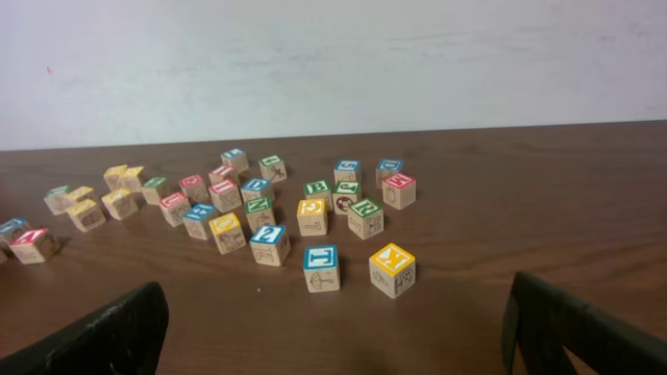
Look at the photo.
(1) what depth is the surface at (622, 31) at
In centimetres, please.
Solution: 48.2 cm
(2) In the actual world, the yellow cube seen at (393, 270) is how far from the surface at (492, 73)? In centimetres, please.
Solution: 40.9 cm
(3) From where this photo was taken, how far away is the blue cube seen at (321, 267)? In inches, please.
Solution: 11.8 in
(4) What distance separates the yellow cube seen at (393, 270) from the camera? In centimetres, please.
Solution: 28.6 cm
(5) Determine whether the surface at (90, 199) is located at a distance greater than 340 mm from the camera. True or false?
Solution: true
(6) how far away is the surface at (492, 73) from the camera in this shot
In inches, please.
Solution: 21.1 in
